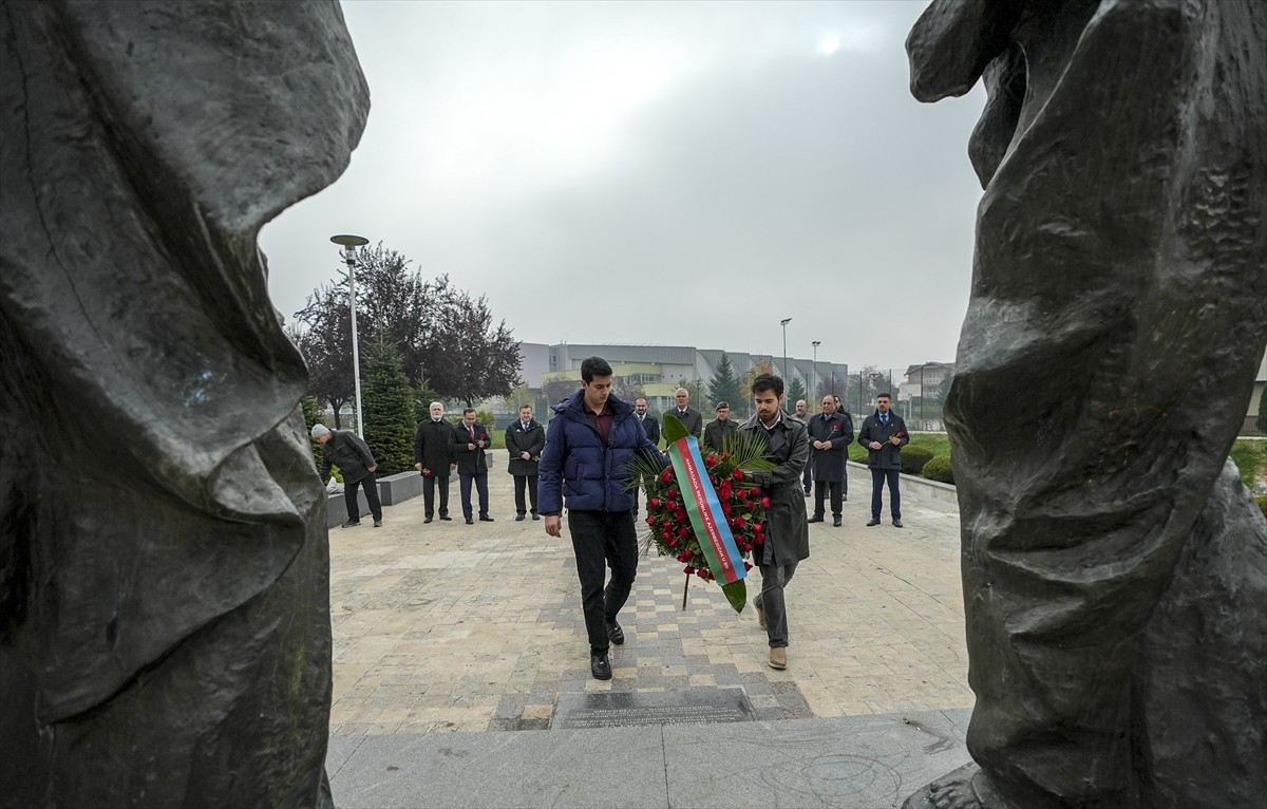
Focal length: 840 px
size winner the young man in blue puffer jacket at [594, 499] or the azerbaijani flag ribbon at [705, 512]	the young man in blue puffer jacket
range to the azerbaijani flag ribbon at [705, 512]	4.6 metres
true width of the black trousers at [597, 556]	0.3 metres
